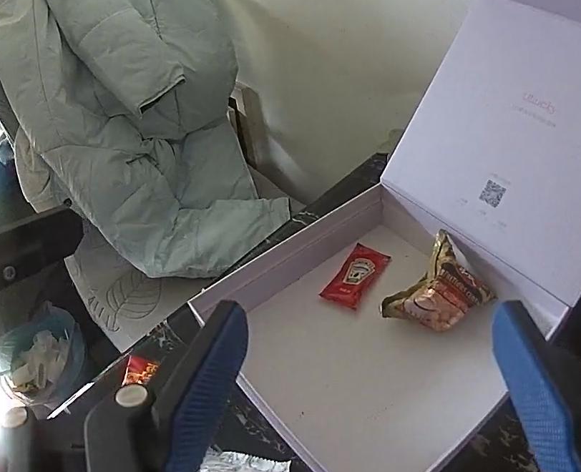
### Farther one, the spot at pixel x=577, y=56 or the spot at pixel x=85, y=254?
spot at pixel x=85, y=254

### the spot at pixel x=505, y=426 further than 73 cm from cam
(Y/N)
N.

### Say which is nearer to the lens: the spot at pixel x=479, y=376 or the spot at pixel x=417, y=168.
spot at pixel x=479, y=376

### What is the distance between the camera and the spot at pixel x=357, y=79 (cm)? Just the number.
67.7

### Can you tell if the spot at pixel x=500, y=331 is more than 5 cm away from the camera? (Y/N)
Y.

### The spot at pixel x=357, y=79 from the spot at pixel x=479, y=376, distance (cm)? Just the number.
51.3

